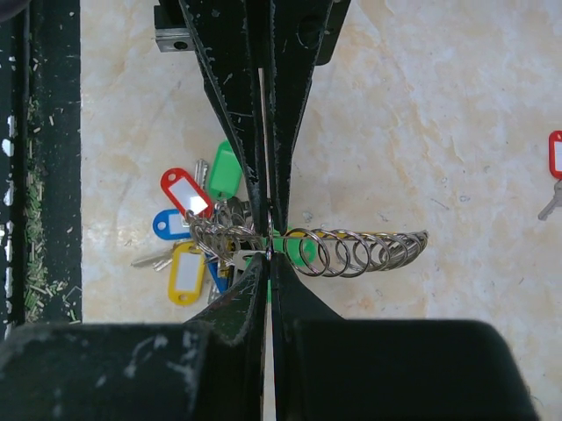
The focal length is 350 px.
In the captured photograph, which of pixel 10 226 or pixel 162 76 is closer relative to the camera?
pixel 10 226

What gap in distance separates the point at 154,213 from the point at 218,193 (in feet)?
0.159

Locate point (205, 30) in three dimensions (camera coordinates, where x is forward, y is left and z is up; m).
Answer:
(0.098, 0.022, 0.052)

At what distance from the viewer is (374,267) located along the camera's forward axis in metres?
0.144

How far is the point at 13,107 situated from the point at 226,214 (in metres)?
0.190

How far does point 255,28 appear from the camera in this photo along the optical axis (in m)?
0.104

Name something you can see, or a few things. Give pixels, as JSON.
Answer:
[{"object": "keyring", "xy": [360, 250]}]

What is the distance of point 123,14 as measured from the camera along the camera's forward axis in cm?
26.1

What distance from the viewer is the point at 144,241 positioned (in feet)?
0.806

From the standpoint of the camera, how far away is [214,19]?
0.096 m

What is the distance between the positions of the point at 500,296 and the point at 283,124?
11.22 inches

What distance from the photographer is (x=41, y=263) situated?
0.245 metres

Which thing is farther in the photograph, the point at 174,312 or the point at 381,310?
the point at 381,310

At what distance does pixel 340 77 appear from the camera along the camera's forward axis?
0.292 meters

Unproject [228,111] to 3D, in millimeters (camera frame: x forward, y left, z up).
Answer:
(113, 17, 33)

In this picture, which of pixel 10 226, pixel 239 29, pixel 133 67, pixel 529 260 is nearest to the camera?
pixel 239 29

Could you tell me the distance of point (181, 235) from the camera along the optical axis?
0.249 metres

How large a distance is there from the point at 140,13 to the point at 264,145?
0.710 ft
